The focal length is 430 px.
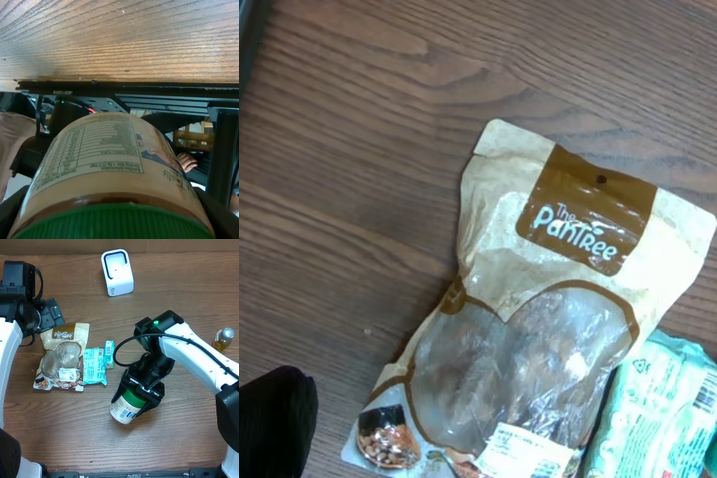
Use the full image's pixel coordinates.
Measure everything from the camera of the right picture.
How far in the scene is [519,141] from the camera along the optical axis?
265 millimetres

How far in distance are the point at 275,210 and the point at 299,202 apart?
15 mm

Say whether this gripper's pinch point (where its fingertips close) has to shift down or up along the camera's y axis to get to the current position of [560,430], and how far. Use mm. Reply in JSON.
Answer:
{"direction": "down", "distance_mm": 78}

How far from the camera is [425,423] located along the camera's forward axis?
0.251 m

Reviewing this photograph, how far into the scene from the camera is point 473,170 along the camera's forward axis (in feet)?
0.854

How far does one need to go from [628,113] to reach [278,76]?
0.220 metres

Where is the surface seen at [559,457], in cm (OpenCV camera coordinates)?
(4.8, 12.7, 24.7)

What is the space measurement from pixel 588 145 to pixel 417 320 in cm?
15.8

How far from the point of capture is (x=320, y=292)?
28.2 centimetres

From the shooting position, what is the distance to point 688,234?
0.251m

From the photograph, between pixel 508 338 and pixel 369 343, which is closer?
pixel 508 338

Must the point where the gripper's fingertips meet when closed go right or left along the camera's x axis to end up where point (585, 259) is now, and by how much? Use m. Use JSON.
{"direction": "right", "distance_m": 0.054}

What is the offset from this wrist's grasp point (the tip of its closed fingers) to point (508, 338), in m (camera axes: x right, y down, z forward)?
(0.009, 0.021, 0.145)

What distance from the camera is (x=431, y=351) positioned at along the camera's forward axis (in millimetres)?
252

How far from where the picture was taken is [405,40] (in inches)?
10.72

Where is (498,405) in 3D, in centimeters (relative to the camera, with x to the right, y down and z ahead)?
(1.2, 9.4, 24.3)

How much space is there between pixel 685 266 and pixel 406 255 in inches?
6.81

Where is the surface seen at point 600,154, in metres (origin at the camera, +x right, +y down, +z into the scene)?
(0.080, -0.055, 0.273)

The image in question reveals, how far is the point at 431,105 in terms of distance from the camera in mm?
274

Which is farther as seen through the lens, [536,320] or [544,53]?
[544,53]

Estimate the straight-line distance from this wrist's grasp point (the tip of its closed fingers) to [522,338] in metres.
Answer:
0.149

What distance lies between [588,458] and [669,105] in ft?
0.759

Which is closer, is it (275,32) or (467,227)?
(467,227)

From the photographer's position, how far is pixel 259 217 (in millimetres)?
280

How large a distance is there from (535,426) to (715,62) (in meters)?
0.256
